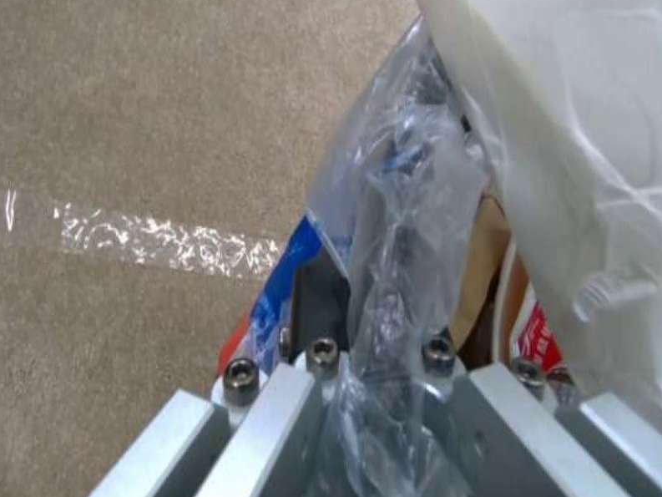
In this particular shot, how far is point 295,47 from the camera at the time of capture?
622 millimetres

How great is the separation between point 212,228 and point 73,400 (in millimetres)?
189

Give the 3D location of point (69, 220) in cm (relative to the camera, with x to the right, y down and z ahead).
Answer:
(-26.5, -2.2, 39.8)

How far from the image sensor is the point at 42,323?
0.358 meters

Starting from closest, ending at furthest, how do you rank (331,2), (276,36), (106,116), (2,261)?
(2,261), (106,116), (276,36), (331,2)

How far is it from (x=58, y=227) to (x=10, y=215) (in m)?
0.041

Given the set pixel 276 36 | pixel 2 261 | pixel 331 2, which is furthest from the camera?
pixel 331 2

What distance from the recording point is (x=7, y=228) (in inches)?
14.62

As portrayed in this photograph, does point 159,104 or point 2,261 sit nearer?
point 2,261

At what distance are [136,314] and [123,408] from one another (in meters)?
0.069

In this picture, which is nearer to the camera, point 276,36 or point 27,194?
point 27,194

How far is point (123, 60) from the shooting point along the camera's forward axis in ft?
1.598

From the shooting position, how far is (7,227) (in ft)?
1.218

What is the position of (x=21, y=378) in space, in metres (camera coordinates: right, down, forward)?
(-0.269, 0.085, 0.338)

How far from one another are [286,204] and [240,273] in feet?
0.324

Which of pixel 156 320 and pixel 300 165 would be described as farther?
pixel 300 165

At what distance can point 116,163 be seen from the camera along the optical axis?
43.9 cm

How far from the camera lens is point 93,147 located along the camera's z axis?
43.3cm

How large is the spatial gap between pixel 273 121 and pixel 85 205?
0.248m

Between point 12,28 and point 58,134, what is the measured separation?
0.116 m

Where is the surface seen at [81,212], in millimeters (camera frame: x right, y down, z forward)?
(-257, -28, 405)

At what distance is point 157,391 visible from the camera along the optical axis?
15.00 inches

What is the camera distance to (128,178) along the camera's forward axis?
0.439 m
